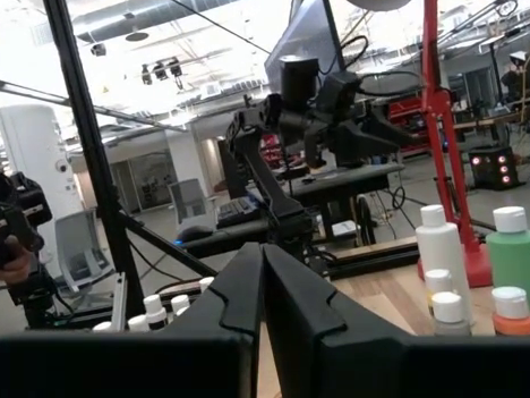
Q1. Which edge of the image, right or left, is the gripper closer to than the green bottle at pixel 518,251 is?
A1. left

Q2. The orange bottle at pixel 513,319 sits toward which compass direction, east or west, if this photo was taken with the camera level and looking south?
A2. west

